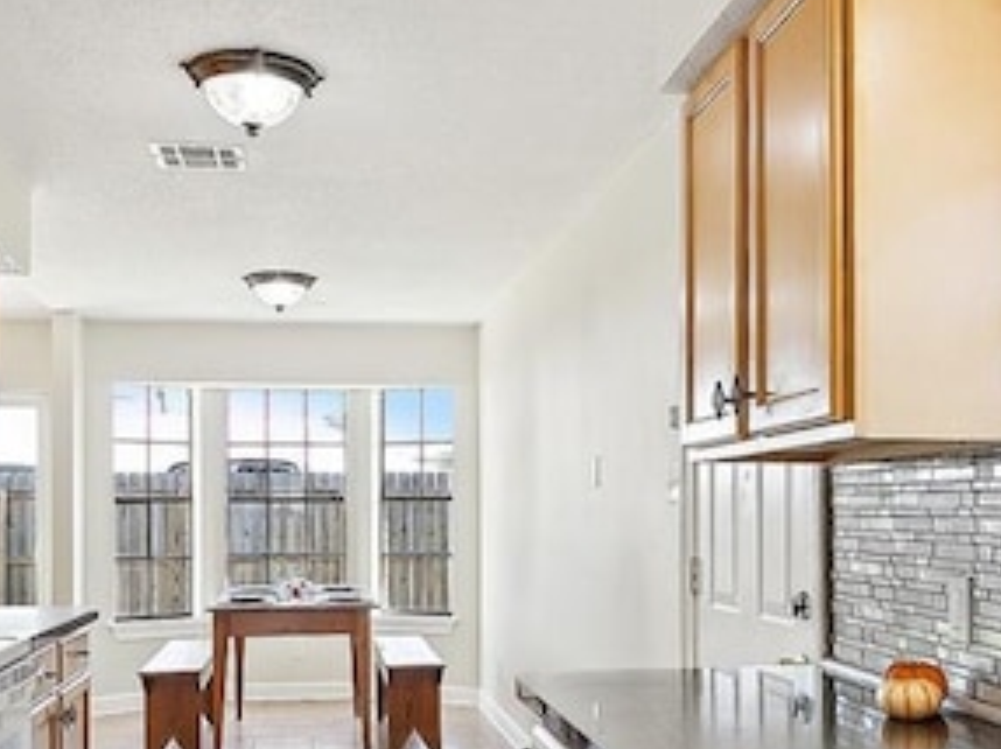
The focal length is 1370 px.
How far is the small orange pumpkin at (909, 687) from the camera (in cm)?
216.2
